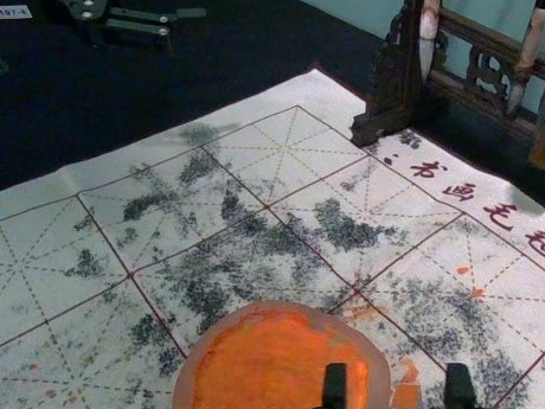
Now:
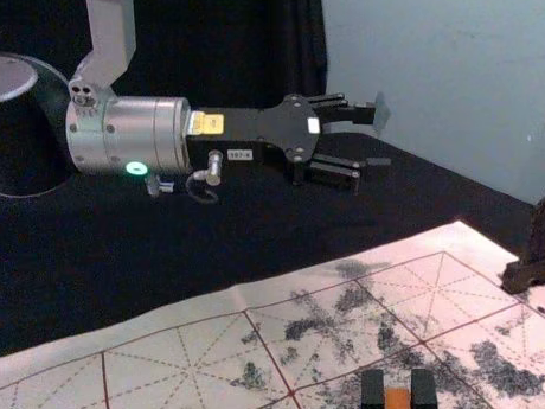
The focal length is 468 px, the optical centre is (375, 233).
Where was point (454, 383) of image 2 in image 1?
[294, 244]
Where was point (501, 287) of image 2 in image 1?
[351, 141]
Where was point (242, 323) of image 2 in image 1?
[74, 208]
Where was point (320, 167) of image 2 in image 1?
[119, 25]
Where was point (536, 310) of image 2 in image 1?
[382, 161]
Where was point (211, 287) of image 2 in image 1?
[35, 171]
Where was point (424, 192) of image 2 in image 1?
[282, 36]
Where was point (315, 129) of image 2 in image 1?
out of view
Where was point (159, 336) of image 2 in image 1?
out of view
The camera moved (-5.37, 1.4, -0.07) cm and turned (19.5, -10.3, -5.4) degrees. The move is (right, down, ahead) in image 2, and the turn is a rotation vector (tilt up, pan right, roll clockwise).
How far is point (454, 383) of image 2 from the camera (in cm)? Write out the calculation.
Match in image 1: (294, 244)
Lens distortion: small
Corrected for the turn = (294, 244) rotated by (-19.5, 10.3, 5.4) degrees = (369, 406)
Shift in x = 369 - 454 = -85 px
Pixels from centre = 369 - 375 = -6 px
Depth = (focal length · move right - pixels from centre · move ahead) / shift = (468 · (-5.37) - (-6) · (-0.07)) / (-85) = (-2513.16 - 0.42) / (-85) = -2513.58 / (-85) = 29.6 cm
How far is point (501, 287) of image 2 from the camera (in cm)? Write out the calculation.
Match in image 1: (351, 141)
Lens distortion: small
Corrected for the turn = (351, 141) rotated by (-19.5, 10.3, 5.4) degrees = (437, 304)
Shift in x = 437 - 501 = -64 px
Pixels from centre = 437 - 375 = 62 px
Depth = (focal length · move right - pixels from centre · move ahead) / shift = (468 · (-5.37) - 62 · (-0.07)) / (-64) = (-2513.16 - (-4.34)) / (-64) = -2508.82 / (-64) = 39.2 cm
